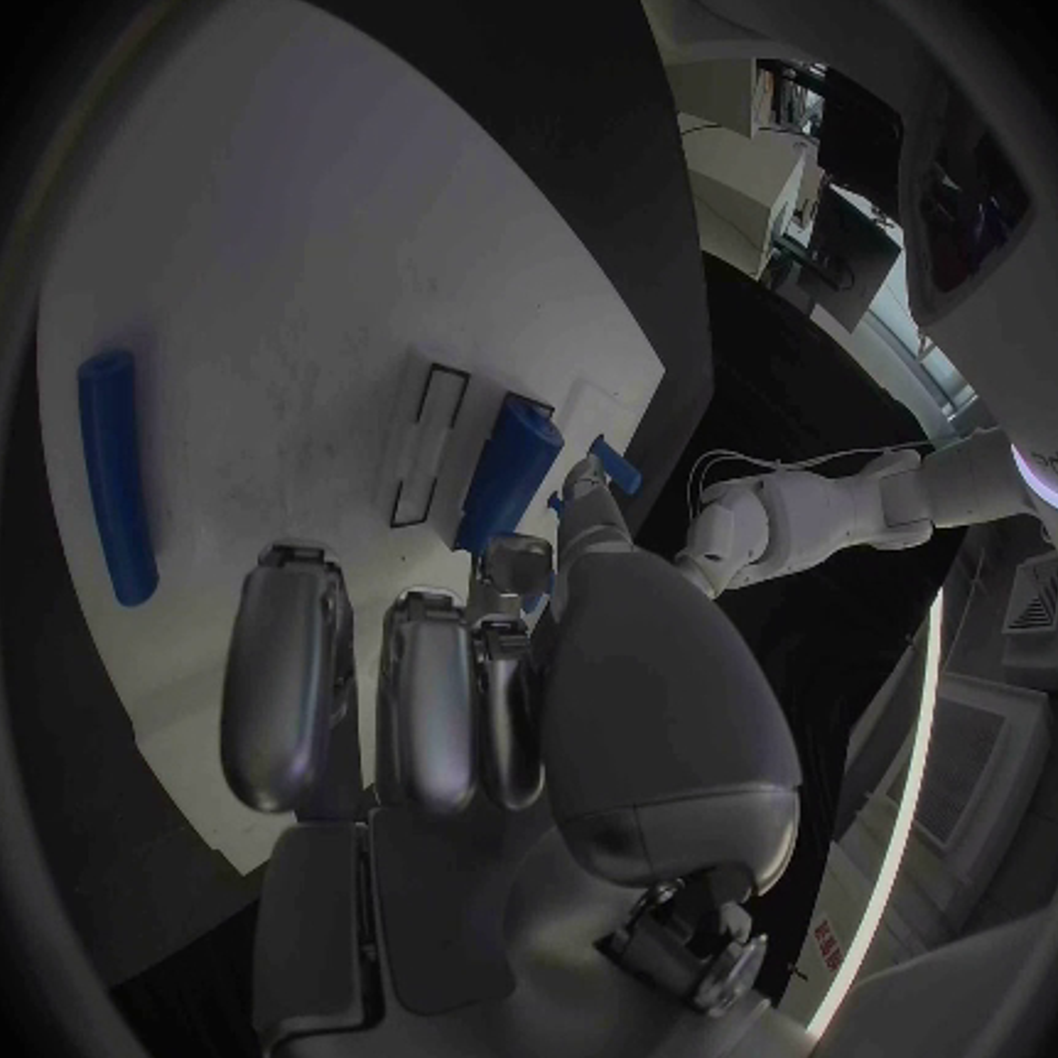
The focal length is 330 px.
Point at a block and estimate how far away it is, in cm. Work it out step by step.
Location: (506, 470)
Endpoints: (477, 467), (536, 492)
Apparent span = sqrt((536 - 477)^2 + (492 - 467)^2) = 64 px
True span ≈ 2.8 cm
Depth = focal length * true span / apparent span = 330 * 2.8 / 64 = 14.4 cm
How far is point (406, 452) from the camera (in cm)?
11.5
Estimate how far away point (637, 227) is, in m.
0.152
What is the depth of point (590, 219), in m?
0.126
